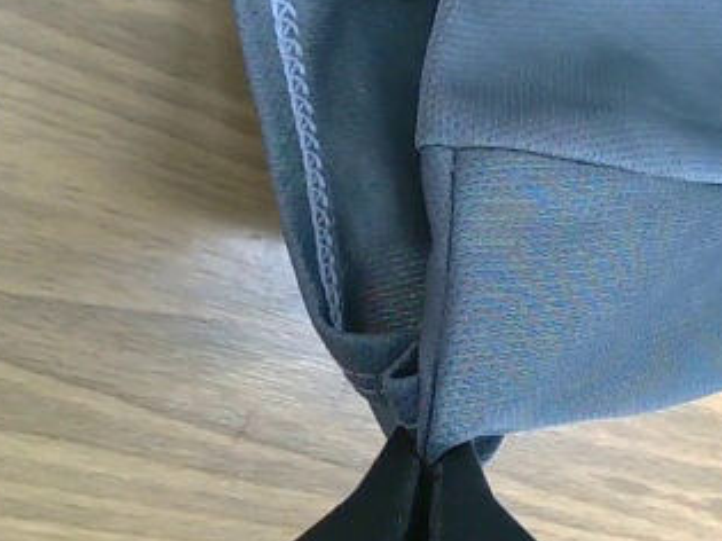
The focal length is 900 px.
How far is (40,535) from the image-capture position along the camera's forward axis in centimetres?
20.4

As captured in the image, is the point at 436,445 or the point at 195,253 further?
the point at 195,253

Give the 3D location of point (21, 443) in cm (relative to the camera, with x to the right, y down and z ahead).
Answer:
(-7.0, 3.6, 19.5)

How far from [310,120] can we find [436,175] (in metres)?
0.03

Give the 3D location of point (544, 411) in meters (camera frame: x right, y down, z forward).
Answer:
(0.035, 0.027, 0.168)

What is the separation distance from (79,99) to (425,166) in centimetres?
6.4

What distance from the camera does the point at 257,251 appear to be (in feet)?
0.63

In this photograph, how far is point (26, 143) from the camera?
17.2 cm

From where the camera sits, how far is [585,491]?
0.812 ft

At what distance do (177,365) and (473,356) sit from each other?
0.07m

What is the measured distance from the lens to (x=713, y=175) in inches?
7.34

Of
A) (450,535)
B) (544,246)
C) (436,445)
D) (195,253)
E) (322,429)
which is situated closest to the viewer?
(450,535)

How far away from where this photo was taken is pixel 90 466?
201mm

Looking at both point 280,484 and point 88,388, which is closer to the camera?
point 88,388

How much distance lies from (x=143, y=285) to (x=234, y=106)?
0.04m

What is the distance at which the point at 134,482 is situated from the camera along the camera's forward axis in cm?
20.6

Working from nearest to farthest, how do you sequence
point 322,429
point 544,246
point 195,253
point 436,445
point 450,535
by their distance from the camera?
point 450,535, point 436,445, point 544,246, point 195,253, point 322,429

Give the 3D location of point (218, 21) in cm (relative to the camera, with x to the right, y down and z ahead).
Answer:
(-2.6, -4.6, 17.3)

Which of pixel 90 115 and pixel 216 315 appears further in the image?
pixel 216 315

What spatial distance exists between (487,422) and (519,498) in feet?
0.33

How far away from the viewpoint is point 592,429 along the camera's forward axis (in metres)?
0.24

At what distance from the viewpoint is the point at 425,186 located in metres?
0.17

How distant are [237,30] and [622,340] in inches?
3.84
